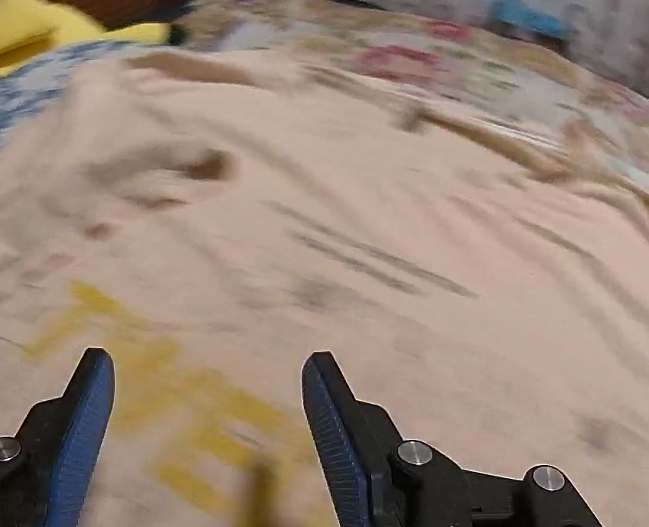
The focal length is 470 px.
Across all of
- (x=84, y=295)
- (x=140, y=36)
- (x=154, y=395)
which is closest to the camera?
(x=154, y=395)

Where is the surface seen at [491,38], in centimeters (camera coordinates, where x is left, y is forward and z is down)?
(-52.0, 120.3, -62.5)

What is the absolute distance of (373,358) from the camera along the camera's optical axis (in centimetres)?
18.1

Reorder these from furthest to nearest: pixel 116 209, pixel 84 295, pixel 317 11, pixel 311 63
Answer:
1. pixel 317 11
2. pixel 311 63
3. pixel 116 209
4. pixel 84 295

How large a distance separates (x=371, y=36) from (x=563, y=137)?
989mm

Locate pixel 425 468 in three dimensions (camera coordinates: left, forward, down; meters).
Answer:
(-0.020, 0.079, 0.036)

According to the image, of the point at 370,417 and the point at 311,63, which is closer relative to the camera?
the point at 370,417

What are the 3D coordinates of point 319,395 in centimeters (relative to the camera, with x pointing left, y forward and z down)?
(0.0, 10.6, 3.0)

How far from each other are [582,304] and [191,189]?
20.6 cm

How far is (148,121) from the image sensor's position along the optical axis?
27.3 cm

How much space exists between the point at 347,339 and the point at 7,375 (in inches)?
5.30

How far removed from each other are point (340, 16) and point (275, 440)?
131.2cm

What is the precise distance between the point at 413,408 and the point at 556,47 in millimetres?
1811

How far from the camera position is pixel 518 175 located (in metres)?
0.271

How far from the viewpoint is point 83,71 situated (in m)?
0.300

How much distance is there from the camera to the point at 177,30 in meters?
0.730

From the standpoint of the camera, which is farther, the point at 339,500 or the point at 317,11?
the point at 317,11

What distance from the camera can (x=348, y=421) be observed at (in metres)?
0.092

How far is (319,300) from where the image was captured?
195 millimetres

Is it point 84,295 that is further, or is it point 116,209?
point 116,209

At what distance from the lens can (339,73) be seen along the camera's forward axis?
0.326 meters

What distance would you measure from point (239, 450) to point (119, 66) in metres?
0.303

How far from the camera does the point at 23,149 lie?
0.243 metres
